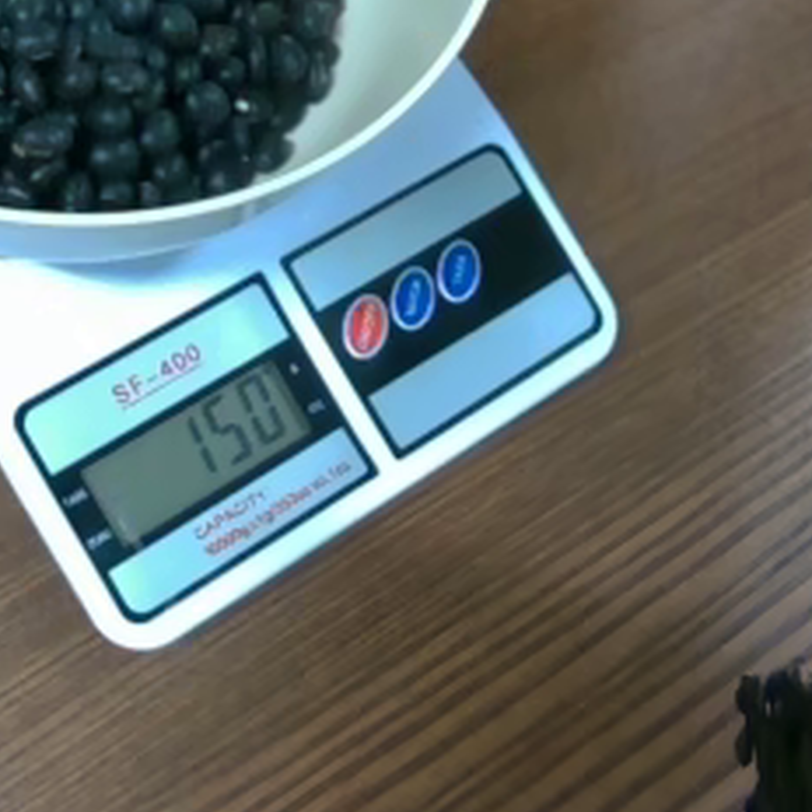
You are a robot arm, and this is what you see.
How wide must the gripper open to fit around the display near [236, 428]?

2.0 cm

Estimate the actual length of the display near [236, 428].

5.1 cm

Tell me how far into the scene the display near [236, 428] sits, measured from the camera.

26.5 cm

